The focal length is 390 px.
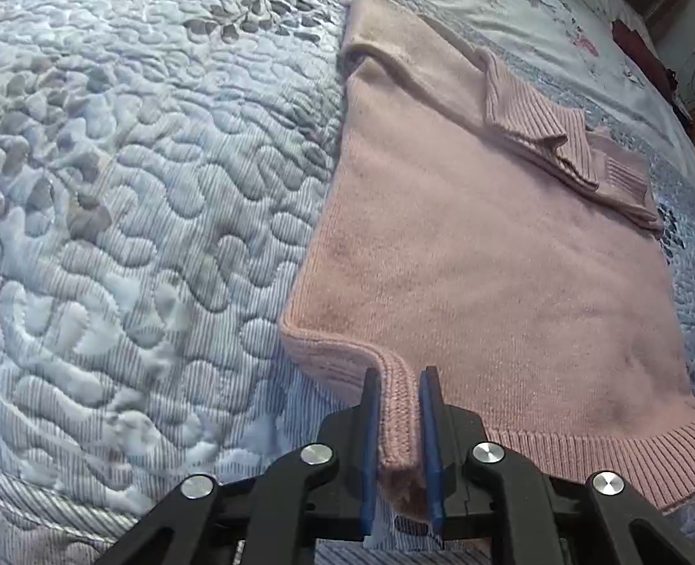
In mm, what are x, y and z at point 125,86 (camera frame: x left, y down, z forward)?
(150, -125, 202)

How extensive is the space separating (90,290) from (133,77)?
6.05 inches

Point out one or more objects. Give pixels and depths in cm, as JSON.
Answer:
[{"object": "blue-grey quilt", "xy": [81, 200], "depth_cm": 16.2}, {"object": "pink knitted sweater", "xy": [482, 259], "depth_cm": 27.1}]

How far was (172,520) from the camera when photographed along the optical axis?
0.057 m

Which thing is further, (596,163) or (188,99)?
(596,163)

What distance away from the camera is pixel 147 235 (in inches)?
6.89

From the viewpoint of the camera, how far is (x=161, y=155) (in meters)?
0.195

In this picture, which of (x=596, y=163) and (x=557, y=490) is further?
(x=596, y=163)

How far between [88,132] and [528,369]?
32.0 centimetres

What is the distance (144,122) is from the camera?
0.198m

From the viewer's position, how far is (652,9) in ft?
3.543

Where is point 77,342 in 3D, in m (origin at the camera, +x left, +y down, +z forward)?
(0.119, 0.026, 0.140)

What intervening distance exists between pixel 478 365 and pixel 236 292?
0.487ft

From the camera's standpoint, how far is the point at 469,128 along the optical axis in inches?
14.17

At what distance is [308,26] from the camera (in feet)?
1.081

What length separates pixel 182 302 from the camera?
0.174 m

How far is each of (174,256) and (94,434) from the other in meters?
0.092

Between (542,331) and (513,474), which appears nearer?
(513,474)
